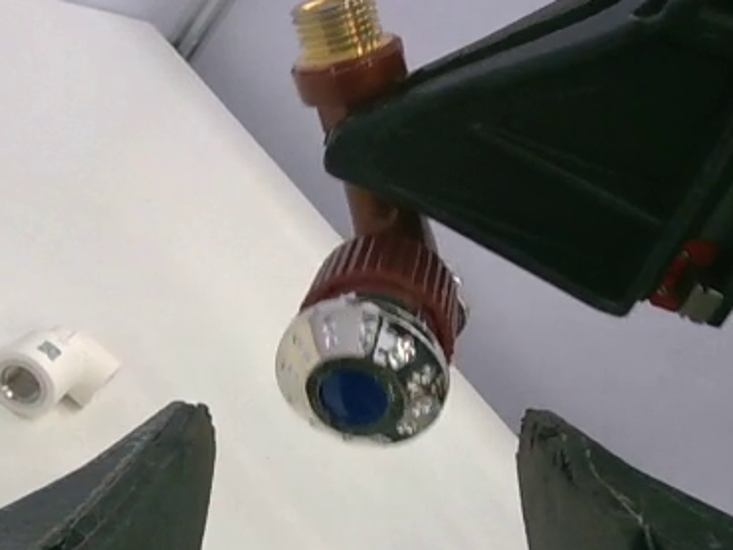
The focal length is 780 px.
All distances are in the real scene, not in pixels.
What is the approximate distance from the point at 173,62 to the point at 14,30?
0.673 ft

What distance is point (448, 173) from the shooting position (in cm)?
18.2

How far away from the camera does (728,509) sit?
734mm

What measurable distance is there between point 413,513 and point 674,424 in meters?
0.330

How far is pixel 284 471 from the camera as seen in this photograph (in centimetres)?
50.3

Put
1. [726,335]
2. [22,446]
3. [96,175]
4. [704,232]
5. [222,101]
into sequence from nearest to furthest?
[704,232]
[22,446]
[96,175]
[726,335]
[222,101]

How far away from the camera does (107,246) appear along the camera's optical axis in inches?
21.88

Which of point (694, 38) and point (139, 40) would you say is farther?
point (139, 40)

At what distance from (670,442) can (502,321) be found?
8.17 inches

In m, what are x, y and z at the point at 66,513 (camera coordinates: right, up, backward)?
(-0.036, -0.029, -0.092)

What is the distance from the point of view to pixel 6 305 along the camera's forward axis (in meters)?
0.452

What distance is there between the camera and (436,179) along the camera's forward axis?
7.23 inches

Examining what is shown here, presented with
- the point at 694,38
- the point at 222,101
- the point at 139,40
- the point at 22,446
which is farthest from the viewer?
the point at 222,101

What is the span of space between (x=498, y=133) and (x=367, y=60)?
0.035 meters

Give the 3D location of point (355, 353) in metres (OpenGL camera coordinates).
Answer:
(-0.002, -0.016, -0.161)

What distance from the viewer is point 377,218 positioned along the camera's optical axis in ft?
0.633

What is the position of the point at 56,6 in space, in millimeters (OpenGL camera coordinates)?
(-301, 260, -780)

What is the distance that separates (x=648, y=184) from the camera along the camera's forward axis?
17.1 cm

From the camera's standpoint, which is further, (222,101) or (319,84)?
(222,101)

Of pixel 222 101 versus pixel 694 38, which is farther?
pixel 222 101

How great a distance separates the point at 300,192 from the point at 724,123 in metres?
0.708

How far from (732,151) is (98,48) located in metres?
0.730

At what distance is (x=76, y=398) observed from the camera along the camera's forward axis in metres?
0.423
